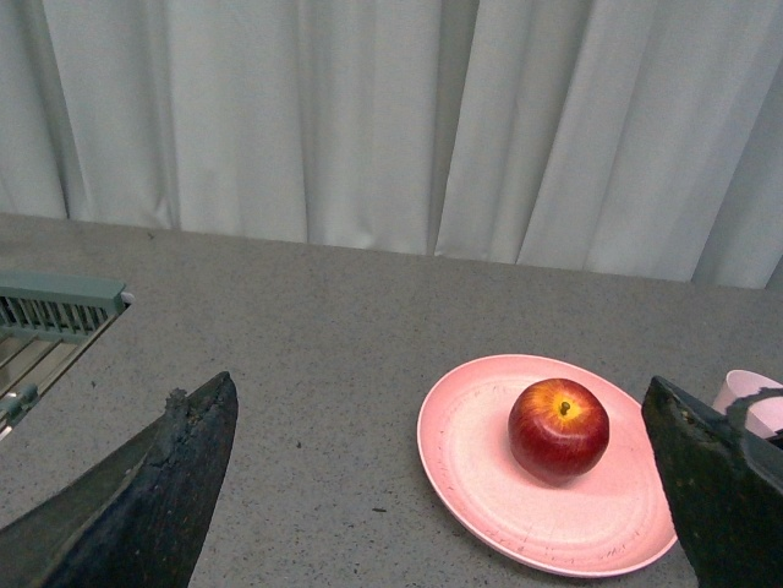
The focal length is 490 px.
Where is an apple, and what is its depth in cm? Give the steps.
Pixel: (558, 423)
Edges: (521, 394), (592, 466)
Apparent span = sqrt((592 - 521)**2 + (466 - 394)**2) = 101 px
Physical span ~ 7.6 cm
Depth = focal length * physical span / apparent span = 490 * 7.6 / 101 = 36.9 cm
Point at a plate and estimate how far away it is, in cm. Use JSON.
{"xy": [602, 526], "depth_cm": 38.3}
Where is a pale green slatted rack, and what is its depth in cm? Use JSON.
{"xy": [53, 312], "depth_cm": 63.6}
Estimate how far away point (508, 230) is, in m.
0.732
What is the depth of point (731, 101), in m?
0.598
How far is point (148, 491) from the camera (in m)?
0.069
